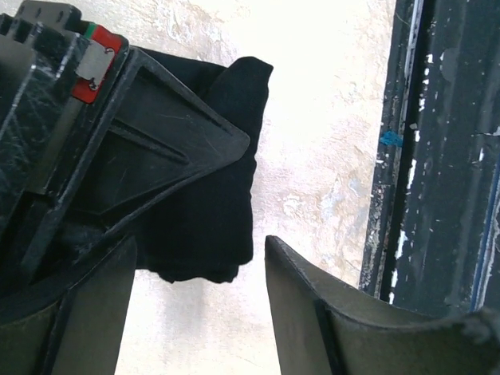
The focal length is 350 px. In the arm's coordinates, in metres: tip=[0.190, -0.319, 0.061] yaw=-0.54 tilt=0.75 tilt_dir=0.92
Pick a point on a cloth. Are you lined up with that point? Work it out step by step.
Cloth: pixel (194, 234)
Where the gripper would land if it went straight down: (196, 228)
Offset right in the image ≈ -0.002 m
Offset up in the image ≈ -0.003 m
Image right, in the arm's axes = (cos(yaw), sin(yaw)) = (cos(-0.54), sin(-0.54)) = (0.858, -0.514)
Image up, in the arm's axes = (-sin(yaw), cos(yaw)) = (0.514, 0.858)
Move = offset right × image right + offset up × image up = -0.002 × (0.858, -0.514) + (-0.003) × (0.514, 0.858) = (-0.003, -0.002) m
Goal = tip + move = (0.190, -0.319) + (-0.003, -0.002) = (0.187, -0.321) m
Distance to move = √((-0.003)² + (-0.002)²) = 0.004 m
Lined up (within 0.02 m)? 0.004 < 0.02, so yes
